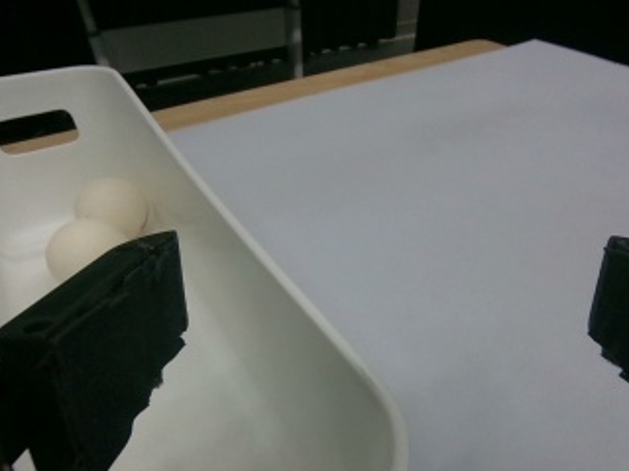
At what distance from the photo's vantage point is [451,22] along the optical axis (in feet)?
4.383

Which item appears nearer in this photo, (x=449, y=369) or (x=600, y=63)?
(x=449, y=369)

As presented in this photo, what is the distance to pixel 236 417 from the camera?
0.188 meters

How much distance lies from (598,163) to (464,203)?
14.6cm

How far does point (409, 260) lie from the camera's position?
26.3 centimetres

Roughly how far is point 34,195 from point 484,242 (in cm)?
28.6

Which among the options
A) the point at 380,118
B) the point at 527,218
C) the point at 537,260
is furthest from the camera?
the point at 380,118

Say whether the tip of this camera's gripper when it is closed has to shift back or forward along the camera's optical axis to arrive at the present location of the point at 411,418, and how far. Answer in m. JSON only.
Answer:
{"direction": "forward", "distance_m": 0.073}

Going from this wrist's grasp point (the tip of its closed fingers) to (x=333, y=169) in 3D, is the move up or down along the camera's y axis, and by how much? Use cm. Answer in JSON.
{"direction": "up", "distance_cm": 6.1}

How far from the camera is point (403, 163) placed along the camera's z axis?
353mm

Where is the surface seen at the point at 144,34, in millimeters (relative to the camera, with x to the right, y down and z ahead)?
(-591, -705, 1535)

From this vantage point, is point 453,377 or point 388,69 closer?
point 453,377

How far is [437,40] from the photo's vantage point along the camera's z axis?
1.427m

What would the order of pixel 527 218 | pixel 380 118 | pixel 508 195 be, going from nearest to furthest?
pixel 527 218 < pixel 508 195 < pixel 380 118

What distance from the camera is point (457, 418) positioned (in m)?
0.184

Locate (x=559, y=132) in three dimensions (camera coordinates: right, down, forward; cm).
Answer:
(23.7, -10.0, 39.5)

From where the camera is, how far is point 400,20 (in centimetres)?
247.2

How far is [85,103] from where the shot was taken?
0.264 m

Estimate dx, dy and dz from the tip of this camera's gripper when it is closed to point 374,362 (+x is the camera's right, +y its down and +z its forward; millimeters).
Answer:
(11, 55, 96)

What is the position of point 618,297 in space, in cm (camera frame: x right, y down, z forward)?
(5.7, 1.2, 7.5)

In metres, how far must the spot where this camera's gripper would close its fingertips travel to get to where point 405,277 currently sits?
0.146

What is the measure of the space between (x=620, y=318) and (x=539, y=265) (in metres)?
0.200

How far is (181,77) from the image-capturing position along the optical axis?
2083 millimetres

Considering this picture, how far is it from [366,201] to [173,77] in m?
2.024

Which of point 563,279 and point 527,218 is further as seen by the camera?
point 527,218

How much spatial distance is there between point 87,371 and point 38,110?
0.804 ft

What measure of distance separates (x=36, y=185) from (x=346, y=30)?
7.770ft
